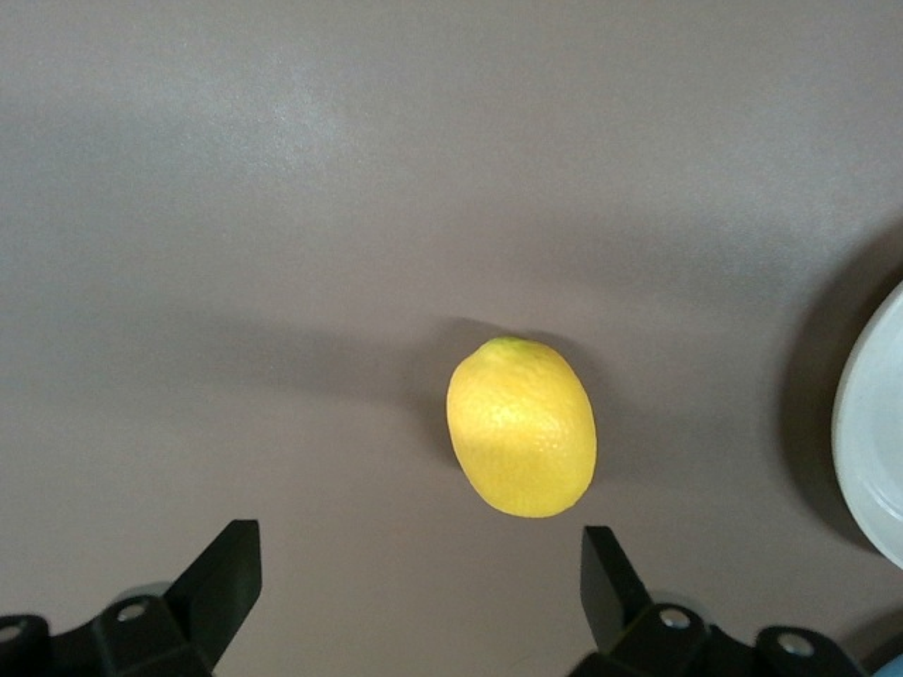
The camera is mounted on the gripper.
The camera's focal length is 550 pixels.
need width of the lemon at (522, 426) about 6.0 centimeters
